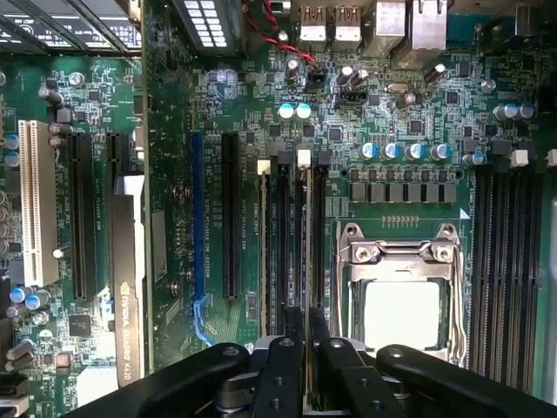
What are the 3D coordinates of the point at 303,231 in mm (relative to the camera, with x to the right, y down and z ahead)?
(14, 10, 189)

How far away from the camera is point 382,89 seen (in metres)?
0.190

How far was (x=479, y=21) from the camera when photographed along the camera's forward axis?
179mm

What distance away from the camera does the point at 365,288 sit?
0.190m

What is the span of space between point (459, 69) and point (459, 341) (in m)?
0.156

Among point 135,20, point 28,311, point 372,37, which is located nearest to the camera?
point 135,20

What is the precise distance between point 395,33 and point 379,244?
107mm

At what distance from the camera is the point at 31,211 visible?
0.174 meters

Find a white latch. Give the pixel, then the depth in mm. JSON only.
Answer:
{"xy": [304, 157], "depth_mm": 173}

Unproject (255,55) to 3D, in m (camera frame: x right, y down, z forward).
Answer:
(-0.012, -0.087, 0.187)

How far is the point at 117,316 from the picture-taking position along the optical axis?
12.3 cm

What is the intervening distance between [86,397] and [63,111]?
15.8 centimetres

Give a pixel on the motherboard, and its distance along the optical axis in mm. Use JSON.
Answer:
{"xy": [365, 114], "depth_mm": 191}

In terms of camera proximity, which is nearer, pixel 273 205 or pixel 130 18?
pixel 130 18

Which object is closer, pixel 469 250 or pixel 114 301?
pixel 114 301

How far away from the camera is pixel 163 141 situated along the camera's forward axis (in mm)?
133

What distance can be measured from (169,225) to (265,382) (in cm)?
8.1

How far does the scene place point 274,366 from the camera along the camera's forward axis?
9.4cm

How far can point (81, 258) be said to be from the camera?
0.182 meters

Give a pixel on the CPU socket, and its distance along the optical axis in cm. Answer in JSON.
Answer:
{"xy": [400, 297], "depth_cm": 19.1}
